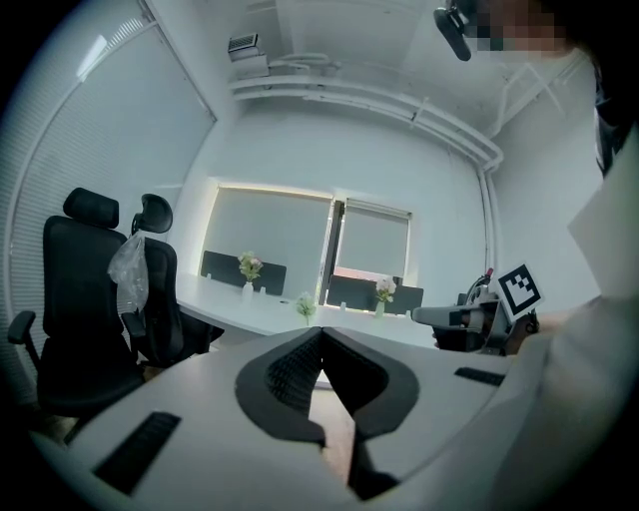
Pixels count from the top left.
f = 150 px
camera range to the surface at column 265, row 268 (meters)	1.14
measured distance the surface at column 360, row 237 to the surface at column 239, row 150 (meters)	1.56
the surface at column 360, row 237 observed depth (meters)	1.39
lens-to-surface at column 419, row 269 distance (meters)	1.19
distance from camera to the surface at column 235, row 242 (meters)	1.34
